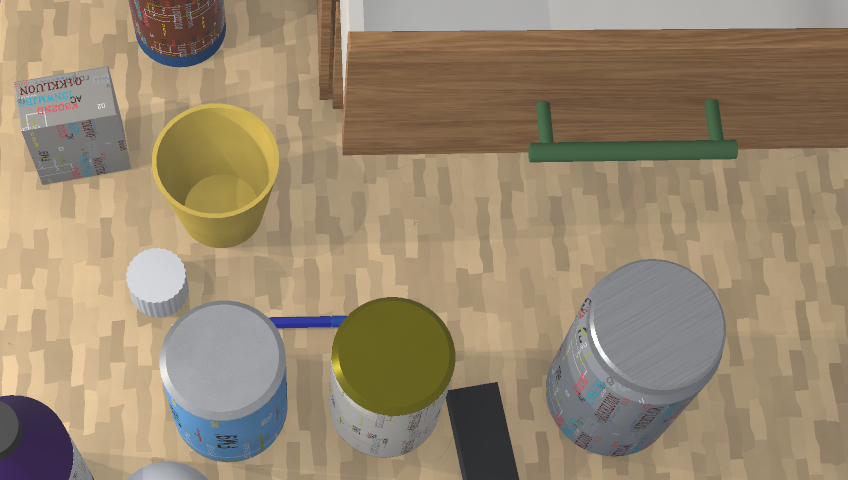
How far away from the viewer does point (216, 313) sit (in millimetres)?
872

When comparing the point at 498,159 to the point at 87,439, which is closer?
the point at 87,439

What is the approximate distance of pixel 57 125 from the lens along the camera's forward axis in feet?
3.082

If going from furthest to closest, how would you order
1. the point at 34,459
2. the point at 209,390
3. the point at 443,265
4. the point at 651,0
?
the point at 443,265 > the point at 651,0 > the point at 209,390 > the point at 34,459

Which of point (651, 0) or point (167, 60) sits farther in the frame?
point (167, 60)

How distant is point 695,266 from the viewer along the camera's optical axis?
1028 millimetres

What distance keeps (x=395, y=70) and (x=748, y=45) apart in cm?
18.9

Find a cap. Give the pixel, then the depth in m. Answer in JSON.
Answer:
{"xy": [157, 282], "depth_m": 0.962}

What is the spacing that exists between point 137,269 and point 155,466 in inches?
5.54

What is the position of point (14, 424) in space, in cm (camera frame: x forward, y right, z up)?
(76.9, -21.4, -9.7)

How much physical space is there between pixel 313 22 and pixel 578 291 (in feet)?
0.912

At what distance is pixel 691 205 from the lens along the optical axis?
3.430ft

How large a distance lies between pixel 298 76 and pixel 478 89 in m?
0.279

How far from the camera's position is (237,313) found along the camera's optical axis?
2.865 ft

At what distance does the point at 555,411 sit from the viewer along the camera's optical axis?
96.0 centimetres

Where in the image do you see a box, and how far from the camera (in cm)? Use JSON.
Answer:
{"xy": [72, 125], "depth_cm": 94.4}

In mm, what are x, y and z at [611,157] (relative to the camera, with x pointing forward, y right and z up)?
(820, 105, 46)

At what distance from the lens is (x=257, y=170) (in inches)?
39.18

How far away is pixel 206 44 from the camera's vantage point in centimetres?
104.0
